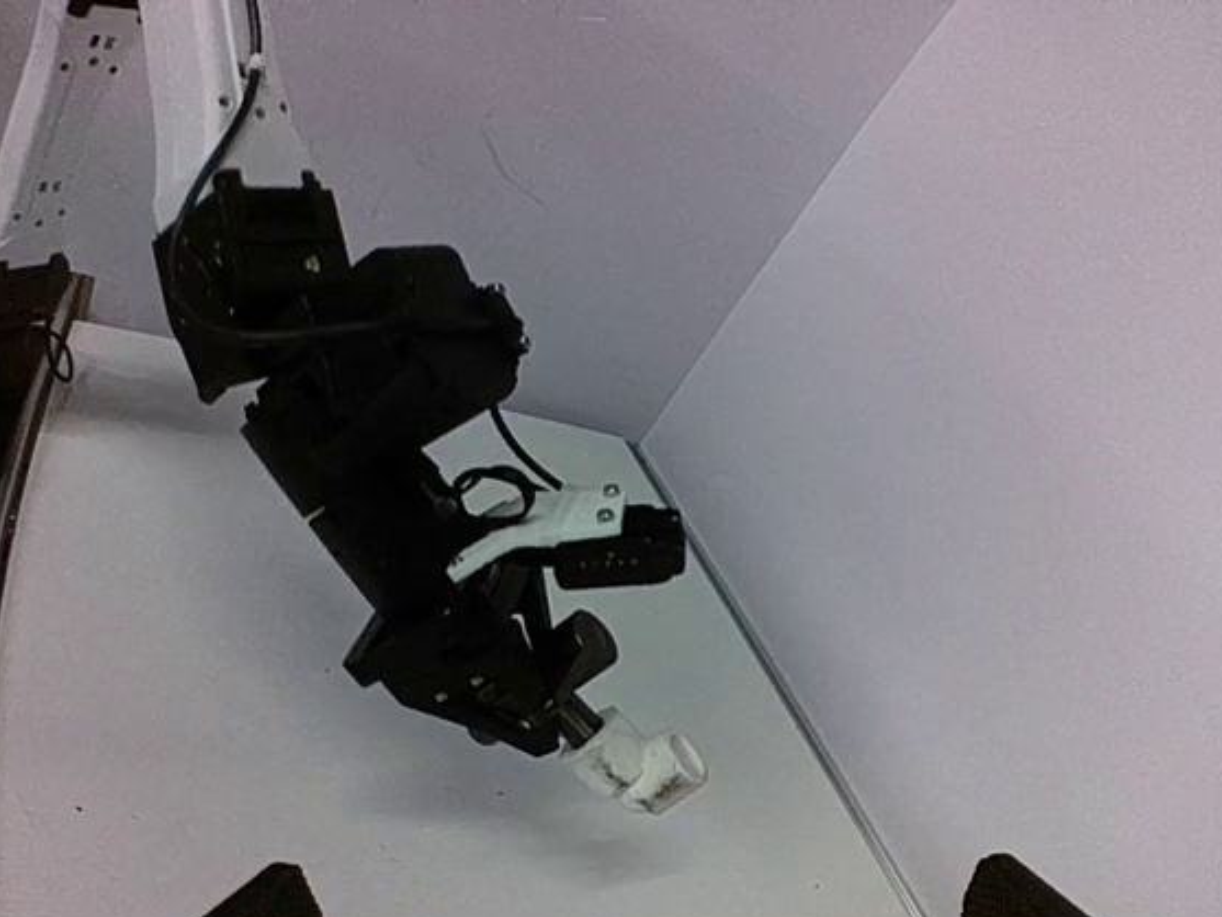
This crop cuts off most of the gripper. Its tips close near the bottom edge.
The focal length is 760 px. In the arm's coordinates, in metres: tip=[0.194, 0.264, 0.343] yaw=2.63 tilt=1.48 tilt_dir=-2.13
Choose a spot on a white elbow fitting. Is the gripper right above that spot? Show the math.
White elbow fitting: pixel (650, 773)
Spot straight below the gripper: below the picture
Gap right in the picture ≈ 0.101 m
Gap up in the picture ≈ 0.178 m
Picture right, in the arm's axes = (cos(yaw), sin(yaw)) = (cos(2.63), sin(2.63)) = (-0.872, 0.490)
Picture up, in the arm's axes = (-sin(yaw), cos(yaw)) = (-0.490, -0.872)
Move = gap right · picture right + gap up · picture up = 0.101 · (-0.872, 0.490) + 0.178 · (-0.490, -0.872) = (-0.175, -0.106) m
New position = tip + move = (0.194, 0.264) + (-0.175, -0.106) = (0.019, 0.158) m
Distance to move = √((-0.175)² + (-0.106)²) = 0.205 m
Lined up (within 0.02 m)? 0.205 ≥ 0.02, so no
